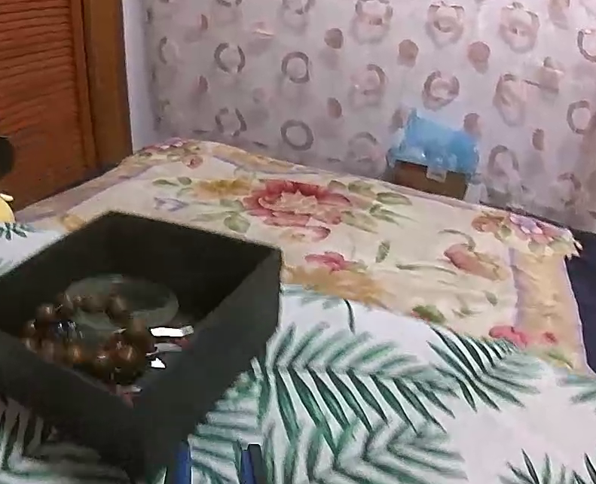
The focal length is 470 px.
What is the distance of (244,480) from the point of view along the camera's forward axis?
0.316 feet

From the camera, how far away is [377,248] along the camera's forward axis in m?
1.03

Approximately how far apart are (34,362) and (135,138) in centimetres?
237.5

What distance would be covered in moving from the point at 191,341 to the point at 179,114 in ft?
7.39

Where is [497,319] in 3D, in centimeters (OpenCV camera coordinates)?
(37.9, 12.6, 81.0)

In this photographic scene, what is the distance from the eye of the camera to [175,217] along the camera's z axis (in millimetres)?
1071

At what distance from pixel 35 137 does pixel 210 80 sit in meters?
1.17

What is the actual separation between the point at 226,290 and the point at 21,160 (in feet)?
3.54

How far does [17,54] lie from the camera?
0.98 metres

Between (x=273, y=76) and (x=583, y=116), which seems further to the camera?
(x=273, y=76)

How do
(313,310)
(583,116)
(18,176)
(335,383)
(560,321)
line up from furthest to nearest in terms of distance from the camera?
1. (583,116)
2. (18,176)
3. (560,321)
4. (313,310)
5. (335,383)

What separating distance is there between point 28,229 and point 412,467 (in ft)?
1.25

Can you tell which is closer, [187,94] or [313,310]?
[313,310]

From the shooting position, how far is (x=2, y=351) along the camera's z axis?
0.594 ft

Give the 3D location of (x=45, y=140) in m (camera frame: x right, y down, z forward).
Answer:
(-0.678, -0.317, 1.143)

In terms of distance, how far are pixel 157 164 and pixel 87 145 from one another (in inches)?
9.55

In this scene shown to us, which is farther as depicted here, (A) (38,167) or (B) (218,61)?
(B) (218,61)

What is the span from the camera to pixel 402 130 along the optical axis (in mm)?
2009

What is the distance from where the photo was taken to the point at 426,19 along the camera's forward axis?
1770 mm

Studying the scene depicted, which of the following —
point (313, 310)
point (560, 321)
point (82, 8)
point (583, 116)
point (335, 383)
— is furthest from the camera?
point (583, 116)

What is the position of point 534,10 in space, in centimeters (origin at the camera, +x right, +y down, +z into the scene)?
(100.9, -100.9, 158.6)

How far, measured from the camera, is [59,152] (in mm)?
1209

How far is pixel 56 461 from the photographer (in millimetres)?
177
